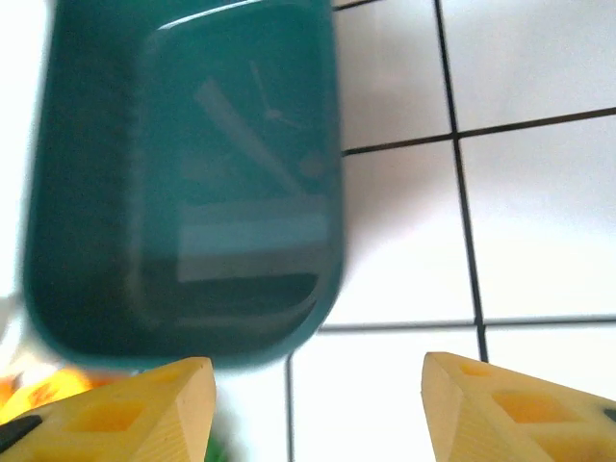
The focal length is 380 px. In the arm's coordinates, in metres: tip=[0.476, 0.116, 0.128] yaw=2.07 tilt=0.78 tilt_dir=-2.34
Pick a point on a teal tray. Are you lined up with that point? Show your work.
Teal tray: at (185, 238)
Where the gripper would land if it went straight down: (377, 357)
Error right in the image ≈ -0.113 m
Error up in the image ≈ 0.071 m
Image right, in the arm's axes = (cos(yaw), sin(yaw)) = (cos(2.07), sin(2.07)) = (-0.479, 0.878)
Image up, in the arm's axes = (-sin(yaw), cos(yaw)) = (-0.878, -0.479)
Move = error right × image right + error up × image up = -0.113 × (-0.479, 0.878) + 0.071 × (-0.878, -0.479) = (-0.008, -0.133) m
New position = tip + move = (0.476, 0.116) + (-0.008, -0.133) = (0.468, -0.017) m
Length of the move = √((-0.008)² + (-0.133)²) = 0.133 m
Lined up (within 0.02 m)? 0.133 ≥ 0.02, so no
